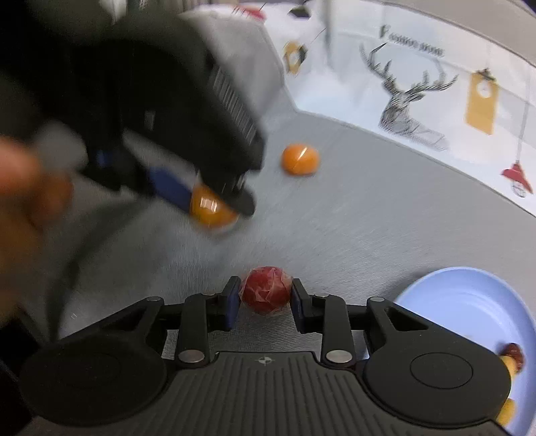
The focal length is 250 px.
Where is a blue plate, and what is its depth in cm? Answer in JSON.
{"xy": [469, 294], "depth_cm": 15.9}
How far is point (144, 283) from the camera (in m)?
0.20
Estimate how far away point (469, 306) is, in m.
0.16
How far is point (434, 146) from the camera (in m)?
0.32
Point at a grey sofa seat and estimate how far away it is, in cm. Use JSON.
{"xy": [351, 217], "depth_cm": 23.7}
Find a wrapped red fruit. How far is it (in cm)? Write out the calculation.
Position in the image: (266, 290)
Endpoints: (260, 313), (272, 266)
Apparent size = √((272 − 260)² + (313 − 266)²) = 49 px
Physical size ≈ 2.7 cm
Distance from the camera = focal length × physical size / apparent size = 250 × 2.7 / 49 = 13.8 cm
